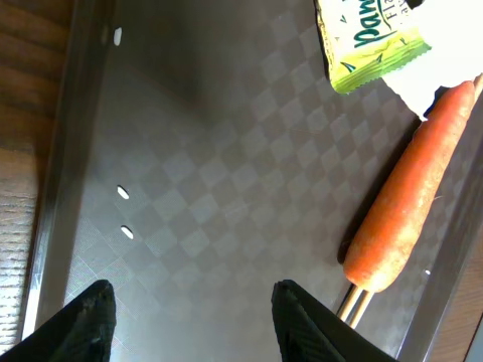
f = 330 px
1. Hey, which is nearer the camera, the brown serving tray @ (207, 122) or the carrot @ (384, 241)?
brown serving tray
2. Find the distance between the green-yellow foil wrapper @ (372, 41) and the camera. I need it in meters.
0.16
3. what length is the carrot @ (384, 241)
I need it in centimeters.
14
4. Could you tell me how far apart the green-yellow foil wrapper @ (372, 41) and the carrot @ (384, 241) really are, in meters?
0.11
